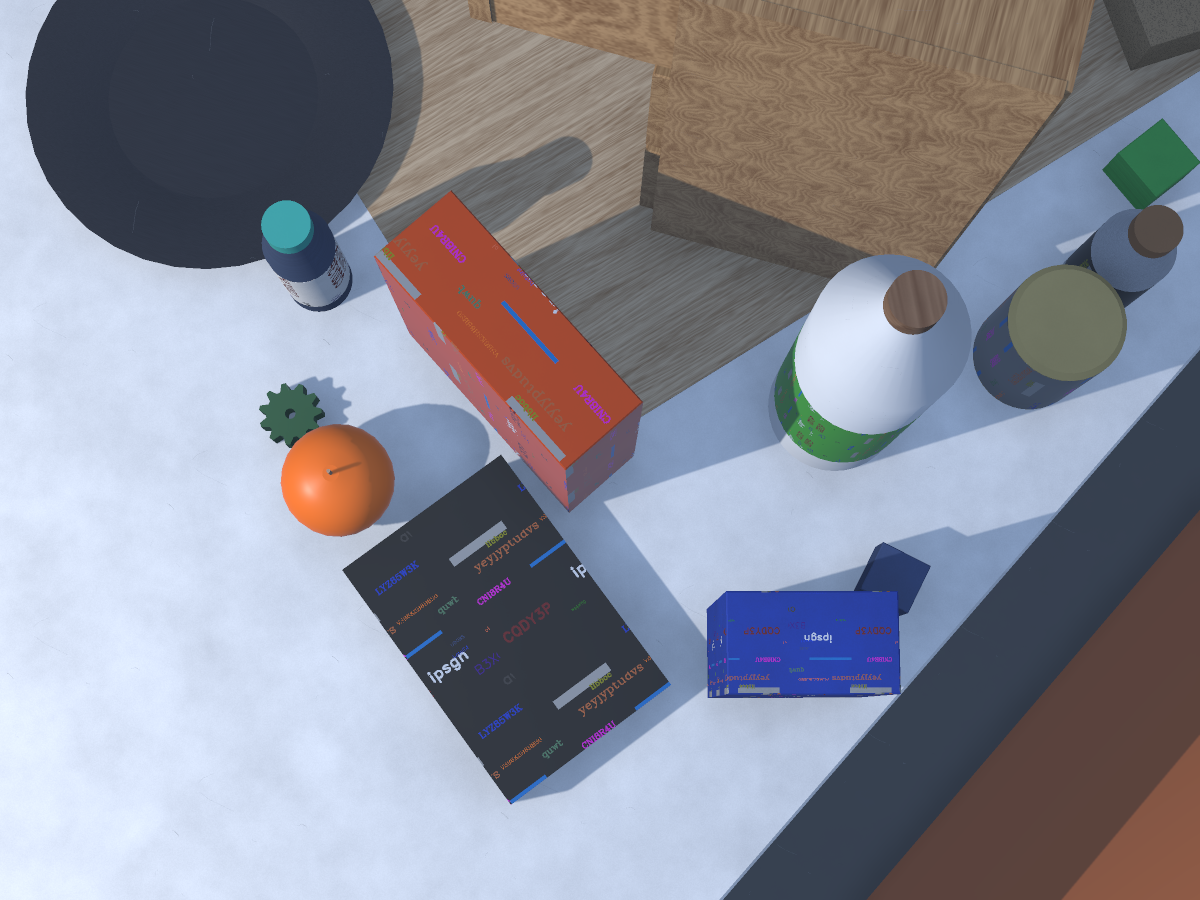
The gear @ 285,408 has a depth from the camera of 117.9 cm.
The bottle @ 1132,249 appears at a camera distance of 108.7 cm.
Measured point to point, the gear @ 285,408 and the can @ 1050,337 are 49.7 cm apart.
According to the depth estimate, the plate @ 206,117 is 122.0 cm from the camera.
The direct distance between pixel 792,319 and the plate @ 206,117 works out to 42.6 cm.
